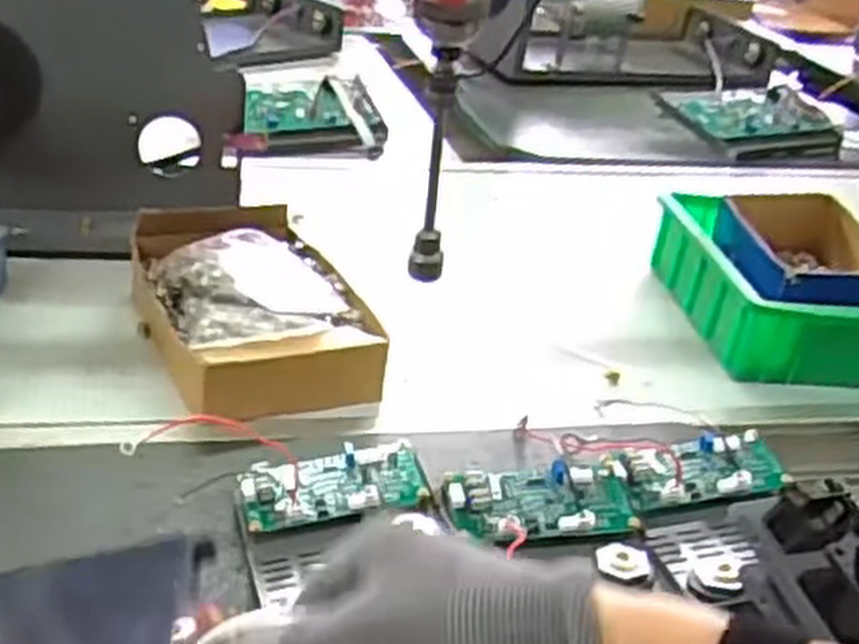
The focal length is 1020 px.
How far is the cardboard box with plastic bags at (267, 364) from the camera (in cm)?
77.7
